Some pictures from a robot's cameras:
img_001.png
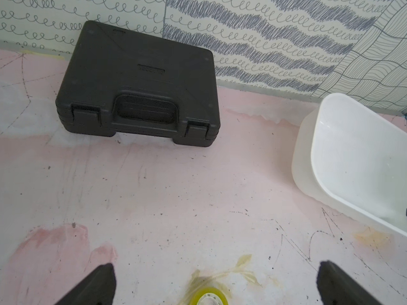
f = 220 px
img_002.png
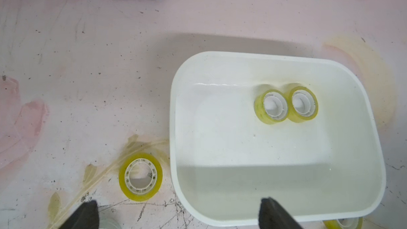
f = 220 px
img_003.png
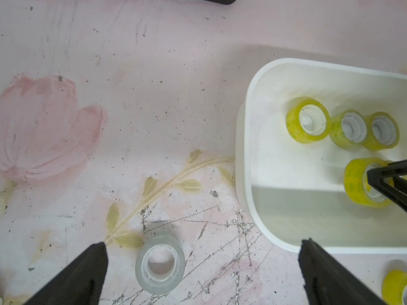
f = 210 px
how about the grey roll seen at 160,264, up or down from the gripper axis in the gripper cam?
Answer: down
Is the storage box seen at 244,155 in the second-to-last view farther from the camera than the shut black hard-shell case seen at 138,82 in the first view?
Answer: No
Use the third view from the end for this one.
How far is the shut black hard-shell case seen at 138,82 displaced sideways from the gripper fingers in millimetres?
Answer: left: 120
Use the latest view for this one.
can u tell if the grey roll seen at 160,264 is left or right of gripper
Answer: left
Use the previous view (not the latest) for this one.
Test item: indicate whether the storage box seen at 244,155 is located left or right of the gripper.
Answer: right
